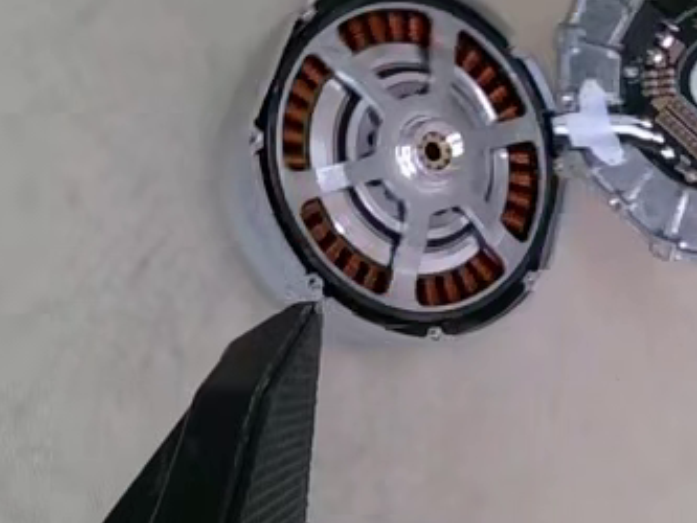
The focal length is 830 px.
What depth would a depth sensor at the camera report for the spoked rotor located at (421,155)?
a) 97 mm
b) 46 mm
c) 203 mm
d) 22 mm
-> c
What depth would a depth sensor at the camera report for the spot at pixel (225,488)?
a) 163 mm
b) 34 mm
c) 75 mm
-> c
What depth would a depth sensor at the camera report for the spot at pixel (693,63)?
a) 385 mm
b) 183 mm
c) 810 mm
d) 87 mm
-> b
What depth would a depth sensor at the camera report for the spot at pixel (480,478)?
a) 1024 mm
b) 220 mm
c) 475 mm
d) 2209 mm
-> b
What depth would a depth sensor at the camera report for the spot at pixel (210,308)?
a) 133 mm
b) 299 mm
c) 199 mm
-> c
What depth would a depth sensor at the camera report for the spot at pixel (495,486)?
a) 222 mm
b) 446 mm
c) 157 mm
d) 315 mm
-> a
Q: distance between the spot at pixel (495,486) and the spoked rotor located at (421,155)?
a) 91 mm
b) 41 mm
-> a
